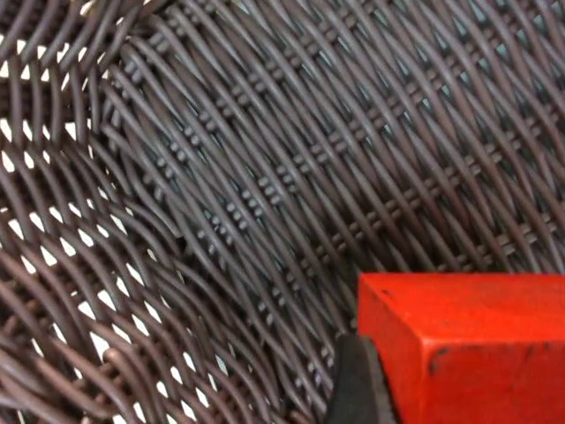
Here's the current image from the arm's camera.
[INFO] spatial distance the red cube @ (468,345) to the spot at (41,18): 4.7 inches
[INFO] farther object (the spot at (41,18) | the red cube @ (468,345)): the spot at (41,18)
[INFO] straight-line distance the spot at (193,407) to the spot at (434,277): 2.5 inches
[INFO] the spot at (524,83) depth estimate: 5.3 inches
[INFO] the spot at (434,277) observed depth: 4.7 inches
[INFO] depth to the spot at (250,176): 5.7 inches
[INFO] the spot at (454,118) to the spot at (367,283) dist: 2.0 inches
